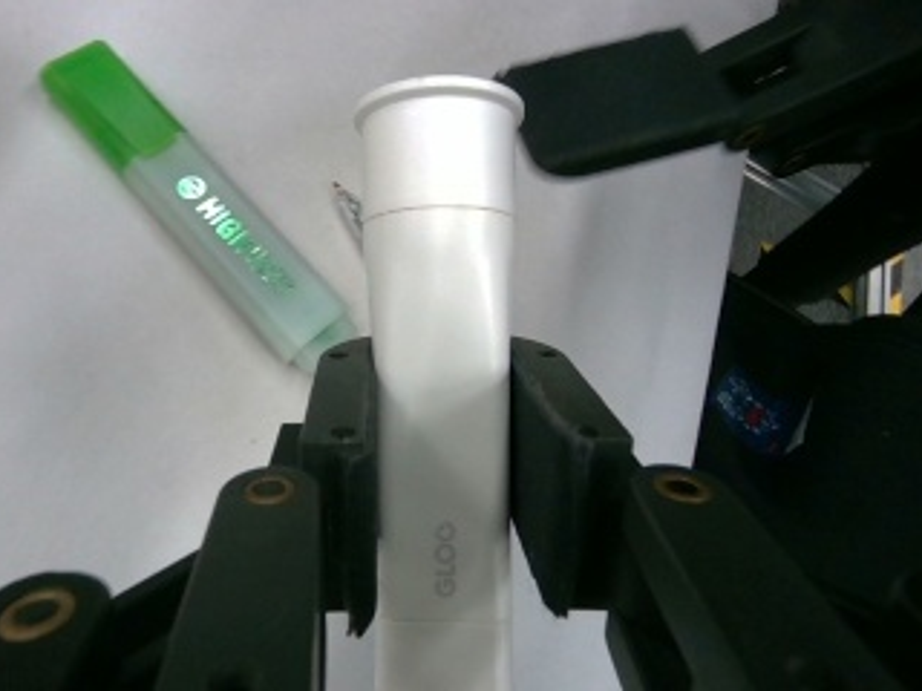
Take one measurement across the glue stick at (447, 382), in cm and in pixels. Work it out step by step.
True span ≈ 1.7 cm
Edge pixels: (378, 382), (508, 382)
Span in pixels = 508 - 378 = 130 px
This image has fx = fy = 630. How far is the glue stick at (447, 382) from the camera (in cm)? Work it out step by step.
Depth = focal length × true span / span in pixels = 630 × 1.7 / 130 = 8.2 cm
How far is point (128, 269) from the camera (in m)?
0.187
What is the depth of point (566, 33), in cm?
26.8
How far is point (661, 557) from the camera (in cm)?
5.3
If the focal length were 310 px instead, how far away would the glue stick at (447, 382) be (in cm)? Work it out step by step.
Depth = focal length × true span / span in pixels = 310 × 1.7 / 130 = 4.1 cm
